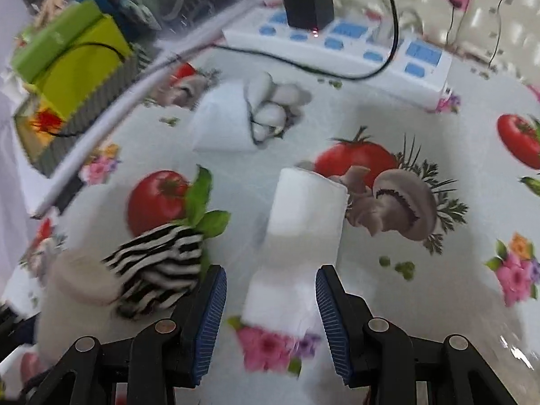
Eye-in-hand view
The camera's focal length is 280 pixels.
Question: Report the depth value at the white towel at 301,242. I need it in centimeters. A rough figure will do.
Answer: Around 16 centimeters.

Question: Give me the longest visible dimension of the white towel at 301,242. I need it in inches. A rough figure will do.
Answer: Around 4 inches, longest side.

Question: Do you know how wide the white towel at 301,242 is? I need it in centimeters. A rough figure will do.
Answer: 4 centimeters wide.

